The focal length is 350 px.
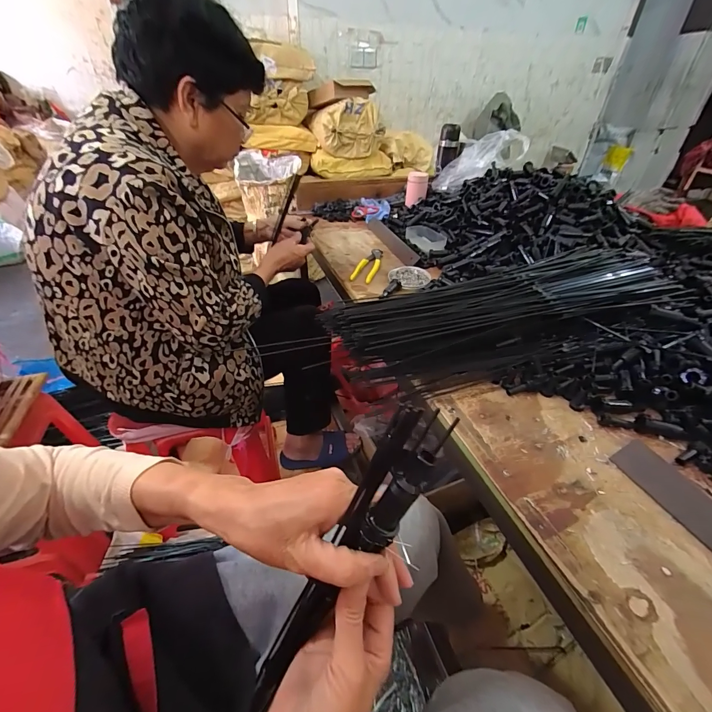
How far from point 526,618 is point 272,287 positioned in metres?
1.076

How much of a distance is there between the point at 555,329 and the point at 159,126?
0.716m

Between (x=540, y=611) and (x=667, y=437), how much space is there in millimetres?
695

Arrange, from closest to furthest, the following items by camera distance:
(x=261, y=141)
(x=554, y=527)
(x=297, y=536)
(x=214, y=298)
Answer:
(x=297, y=536) → (x=554, y=527) → (x=214, y=298) → (x=261, y=141)

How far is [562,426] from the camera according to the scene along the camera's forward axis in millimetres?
457

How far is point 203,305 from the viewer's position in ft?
2.032

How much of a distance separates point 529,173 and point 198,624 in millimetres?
1079

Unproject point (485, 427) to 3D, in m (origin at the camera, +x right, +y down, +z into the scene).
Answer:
(0.166, 0.092, 0.453)

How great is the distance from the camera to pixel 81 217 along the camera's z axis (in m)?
0.530

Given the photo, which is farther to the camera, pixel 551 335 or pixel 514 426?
pixel 551 335

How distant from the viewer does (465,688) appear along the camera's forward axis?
33.2 cm

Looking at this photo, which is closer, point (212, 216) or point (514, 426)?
point (514, 426)

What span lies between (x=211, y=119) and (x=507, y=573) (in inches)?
47.95

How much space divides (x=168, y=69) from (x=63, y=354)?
1.843ft

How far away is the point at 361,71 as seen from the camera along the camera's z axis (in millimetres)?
2190

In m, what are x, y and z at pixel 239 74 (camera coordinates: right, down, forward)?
(-0.191, -0.463, 0.578)

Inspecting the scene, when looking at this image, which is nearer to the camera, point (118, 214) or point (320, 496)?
point (320, 496)

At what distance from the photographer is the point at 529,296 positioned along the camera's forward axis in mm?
549

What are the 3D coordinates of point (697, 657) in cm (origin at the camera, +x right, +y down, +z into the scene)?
(26.5, 23.4, 27.3)

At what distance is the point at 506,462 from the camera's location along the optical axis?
1.351 feet

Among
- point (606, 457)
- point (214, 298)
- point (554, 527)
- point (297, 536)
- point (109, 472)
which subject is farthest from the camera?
point (214, 298)

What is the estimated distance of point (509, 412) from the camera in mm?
476

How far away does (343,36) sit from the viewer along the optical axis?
2137 mm
